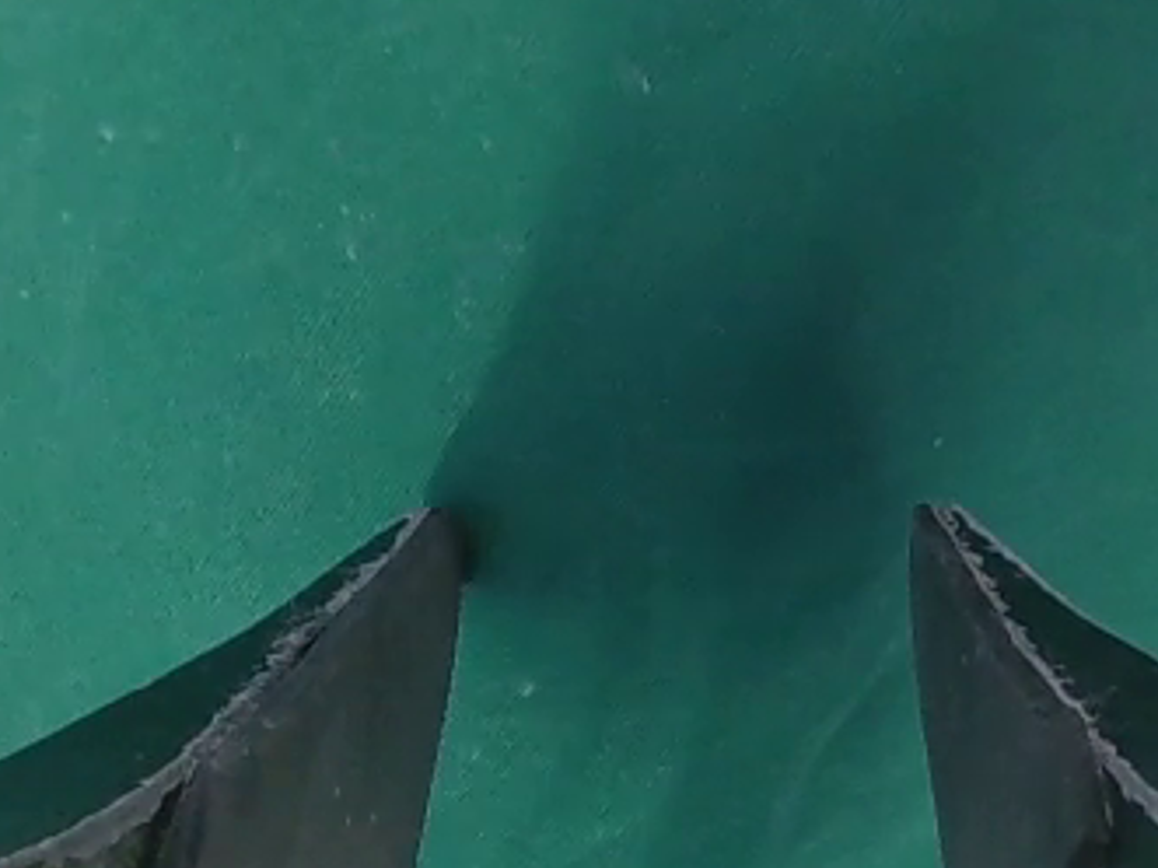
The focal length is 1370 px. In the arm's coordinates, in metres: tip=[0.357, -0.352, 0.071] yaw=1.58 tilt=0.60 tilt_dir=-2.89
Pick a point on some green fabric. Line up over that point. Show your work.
Green fabric: at (687, 12)
Spot straight below the gripper: (694, 500)
Gap right in the picture ≈ 0.001 m
Gap up in the picture ≈ 0.054 m
Picture right, in the arm's axes = (cos(yaw), sin(yaw)) = (cos(1.58), sin(1.58)) = (-0.009, 1.000)
Picture up, in the arm's axes = (-sin(yaw), cos(yaw)) = (-1.000, -0.009)
Move = gap right × picture right + gap up × picture up = 0.001 × (-0.009, 1.000) + 0.054 × (-1.000, -0.009) = (-0.054, 0.001) m
New position = tip + move = (0.357, -0.352) + (-0.054, 0.001) = (0.303, -0.351) m
Distance to move = √((-0.054)² + 0.001²) = 0.054 m
Lined up before moving (within 0.02 m)? 0.054 ≥ 0.02, so no
